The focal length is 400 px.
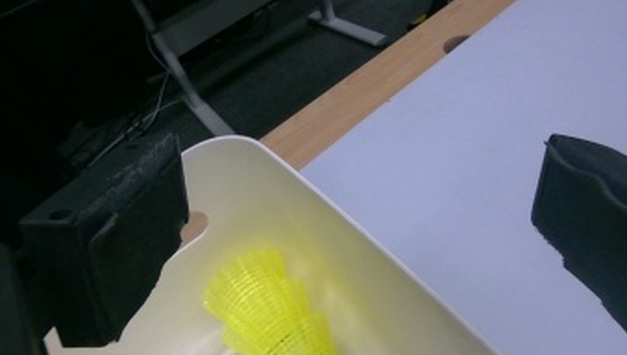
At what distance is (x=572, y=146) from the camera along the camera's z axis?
0.082 m

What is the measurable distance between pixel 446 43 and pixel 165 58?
51.54 inches

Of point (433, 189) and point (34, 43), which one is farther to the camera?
point (34, 43)

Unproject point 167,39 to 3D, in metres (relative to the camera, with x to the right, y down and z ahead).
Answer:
(-0.560, -0.532, 1.559)

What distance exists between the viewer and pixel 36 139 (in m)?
1.212

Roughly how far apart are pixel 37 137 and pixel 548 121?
1362mm

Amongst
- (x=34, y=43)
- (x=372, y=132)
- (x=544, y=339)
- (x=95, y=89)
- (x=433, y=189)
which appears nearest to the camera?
(x=544, y=339)

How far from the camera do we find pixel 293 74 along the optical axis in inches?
69.66

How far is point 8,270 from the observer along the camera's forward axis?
0.062 metres

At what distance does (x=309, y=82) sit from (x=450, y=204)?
1.436 metres

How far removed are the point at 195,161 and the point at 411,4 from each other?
190.0 centimetres

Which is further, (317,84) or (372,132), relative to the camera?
(317,84)

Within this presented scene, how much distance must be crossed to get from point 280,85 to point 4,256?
67.90 inches

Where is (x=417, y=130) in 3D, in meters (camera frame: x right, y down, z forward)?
(0.106, -0.048, 0.404)

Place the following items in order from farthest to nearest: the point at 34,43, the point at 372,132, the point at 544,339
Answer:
1. the point at 34,43
2. the point at 372,132
3. the point at 544,339

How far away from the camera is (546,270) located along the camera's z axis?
278 millimetres

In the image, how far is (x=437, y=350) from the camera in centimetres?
17.7

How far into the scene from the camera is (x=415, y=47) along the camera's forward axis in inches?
20.91

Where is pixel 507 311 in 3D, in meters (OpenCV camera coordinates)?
(0.133, 0.091, 0.268)

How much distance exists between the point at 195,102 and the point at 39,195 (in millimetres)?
691

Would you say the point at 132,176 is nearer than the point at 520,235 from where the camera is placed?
Yes

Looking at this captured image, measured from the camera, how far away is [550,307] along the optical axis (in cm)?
26.2

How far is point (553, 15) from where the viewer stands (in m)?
0.467
